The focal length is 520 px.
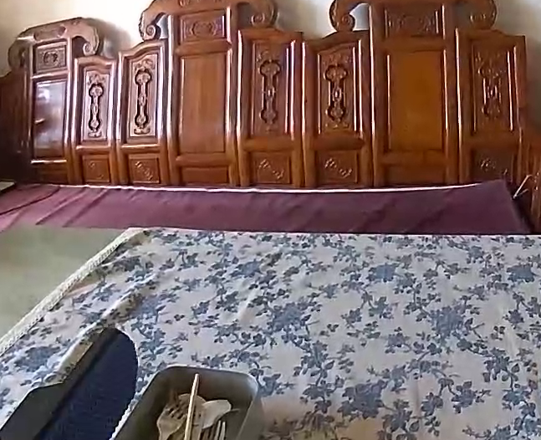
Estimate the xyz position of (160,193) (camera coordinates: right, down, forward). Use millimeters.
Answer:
(-372, -86, 1717)

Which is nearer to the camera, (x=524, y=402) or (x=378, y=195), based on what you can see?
(x=524, y=402)

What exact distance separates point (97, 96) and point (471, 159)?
1380 millimetres

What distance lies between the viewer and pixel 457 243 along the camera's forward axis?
2.976ft

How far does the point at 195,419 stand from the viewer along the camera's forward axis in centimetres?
51.2

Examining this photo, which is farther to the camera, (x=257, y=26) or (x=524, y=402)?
(x=257, y=26)

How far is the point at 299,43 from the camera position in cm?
160.9

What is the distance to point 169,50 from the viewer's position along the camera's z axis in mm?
1754

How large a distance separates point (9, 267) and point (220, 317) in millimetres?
534

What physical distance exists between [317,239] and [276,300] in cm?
22.8

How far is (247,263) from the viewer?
920 mm

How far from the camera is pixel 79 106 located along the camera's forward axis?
191.3 centimetres

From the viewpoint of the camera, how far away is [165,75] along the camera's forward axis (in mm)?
1773

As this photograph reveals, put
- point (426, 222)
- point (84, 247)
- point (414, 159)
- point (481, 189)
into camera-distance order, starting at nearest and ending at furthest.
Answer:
1. point (84, 247)
2. point (426, 222)
3. point (481, 189)
4. point (414, 159)

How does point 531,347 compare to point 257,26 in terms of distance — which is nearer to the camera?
point 531,347

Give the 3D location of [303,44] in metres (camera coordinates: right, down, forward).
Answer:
(0.097, -0.567, 1.605)

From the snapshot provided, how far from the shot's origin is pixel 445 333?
66.0cm

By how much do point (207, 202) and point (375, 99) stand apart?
60.9cm

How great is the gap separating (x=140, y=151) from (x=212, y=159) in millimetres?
294

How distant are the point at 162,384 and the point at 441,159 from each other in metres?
1.216

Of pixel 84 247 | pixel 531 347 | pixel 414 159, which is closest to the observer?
pixel 531 347

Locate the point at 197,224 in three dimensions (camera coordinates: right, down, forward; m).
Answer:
(-0.202, 0.014, 1.422)

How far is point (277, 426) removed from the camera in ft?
1.772
